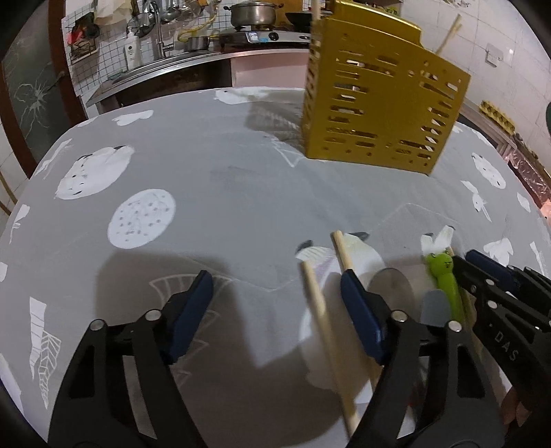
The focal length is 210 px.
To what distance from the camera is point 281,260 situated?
0.128 metres

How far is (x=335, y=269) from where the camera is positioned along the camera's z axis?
0.411 feet

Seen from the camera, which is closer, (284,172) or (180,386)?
(180,386)

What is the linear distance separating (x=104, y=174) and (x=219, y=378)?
22.1 cm

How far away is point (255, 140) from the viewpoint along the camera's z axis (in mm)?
204

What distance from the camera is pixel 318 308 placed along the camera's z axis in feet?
0.360

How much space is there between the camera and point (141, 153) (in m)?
0.192

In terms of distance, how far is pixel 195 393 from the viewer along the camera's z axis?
0.076 m

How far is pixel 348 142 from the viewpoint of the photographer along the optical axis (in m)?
0.178

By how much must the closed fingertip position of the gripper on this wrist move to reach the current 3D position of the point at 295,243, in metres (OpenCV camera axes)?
(0.013, -0.020, 0.005)

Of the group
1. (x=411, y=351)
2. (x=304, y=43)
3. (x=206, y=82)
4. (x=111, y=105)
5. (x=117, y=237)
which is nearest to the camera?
(x=411, y=351)

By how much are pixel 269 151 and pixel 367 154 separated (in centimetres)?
9.6

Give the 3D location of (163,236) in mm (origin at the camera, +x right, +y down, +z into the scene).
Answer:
(-77, 12, 133)

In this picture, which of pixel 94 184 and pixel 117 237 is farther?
pixel 94 184

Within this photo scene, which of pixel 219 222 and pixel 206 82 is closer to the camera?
pixel 219 222

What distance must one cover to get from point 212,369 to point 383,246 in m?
0.132

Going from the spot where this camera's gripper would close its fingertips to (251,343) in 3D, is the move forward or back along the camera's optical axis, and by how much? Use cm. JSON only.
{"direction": "back", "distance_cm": 3.4}

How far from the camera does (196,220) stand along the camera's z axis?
0.142 metres

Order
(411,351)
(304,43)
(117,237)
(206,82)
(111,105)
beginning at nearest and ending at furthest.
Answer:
(411,351) < (117,237) < (111,105) < (206,82) < (304,43)

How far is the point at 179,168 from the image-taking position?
6.94 inches

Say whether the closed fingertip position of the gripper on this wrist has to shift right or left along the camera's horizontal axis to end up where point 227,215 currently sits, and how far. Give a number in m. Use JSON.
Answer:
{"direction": "left", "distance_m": 0.033}

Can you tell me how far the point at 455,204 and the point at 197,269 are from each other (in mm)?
247

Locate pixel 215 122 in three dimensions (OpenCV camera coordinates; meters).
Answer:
(-0.071, -0.116, 0.228)

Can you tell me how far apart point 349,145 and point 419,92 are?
0.287 ft

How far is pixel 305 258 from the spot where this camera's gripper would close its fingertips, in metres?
0.022

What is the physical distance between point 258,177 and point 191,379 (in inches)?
5.93

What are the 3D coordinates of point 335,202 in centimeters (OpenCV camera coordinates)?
(4.6, -1.3, 15.9)
